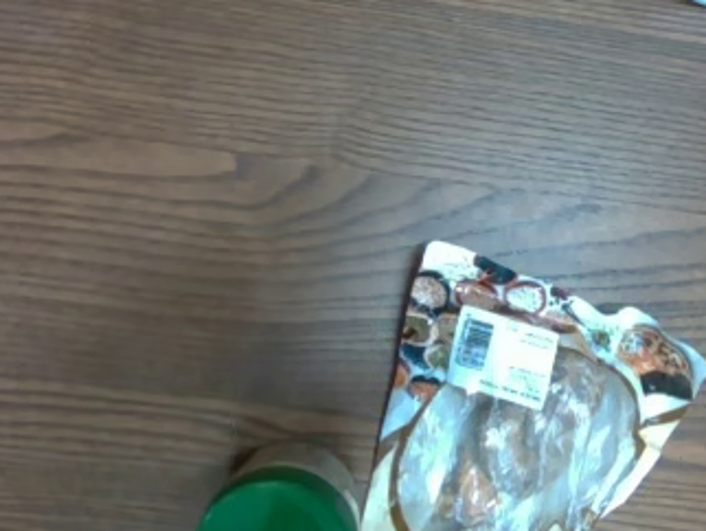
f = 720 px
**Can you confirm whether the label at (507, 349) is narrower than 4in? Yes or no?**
yes

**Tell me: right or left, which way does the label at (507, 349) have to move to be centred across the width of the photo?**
left

